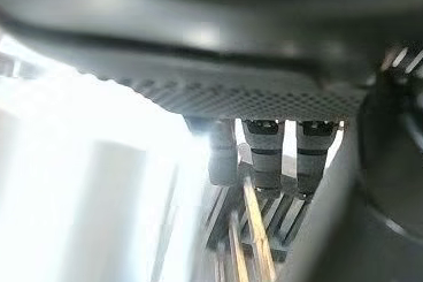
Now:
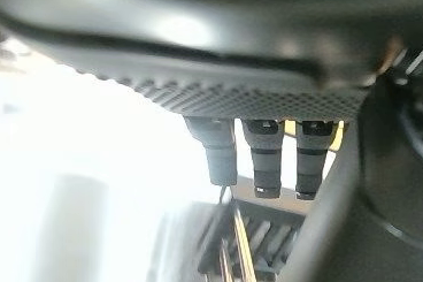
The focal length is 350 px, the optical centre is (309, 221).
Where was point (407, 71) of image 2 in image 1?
on the gripper
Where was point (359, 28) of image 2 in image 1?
on the gripper
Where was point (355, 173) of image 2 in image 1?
on the gripper
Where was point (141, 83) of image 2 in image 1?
on the gripper
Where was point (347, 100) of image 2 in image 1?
on the gripper
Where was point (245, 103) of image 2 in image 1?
on the gripper
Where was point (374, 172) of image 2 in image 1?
on the gripper
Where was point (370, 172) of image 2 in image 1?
on the gripper
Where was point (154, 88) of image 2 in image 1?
on the gripper
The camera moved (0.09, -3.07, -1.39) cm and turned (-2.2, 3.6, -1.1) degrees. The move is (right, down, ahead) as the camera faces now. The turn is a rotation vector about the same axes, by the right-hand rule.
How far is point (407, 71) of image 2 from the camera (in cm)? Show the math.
In image 1: it moves with the camera, so can't triangulate
Estimated depth ≈ 5.3 cm
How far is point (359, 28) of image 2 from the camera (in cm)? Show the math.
In image 1: it moves with the camera, so can't triangulate
Estimated depth ≈ 4.7 cm
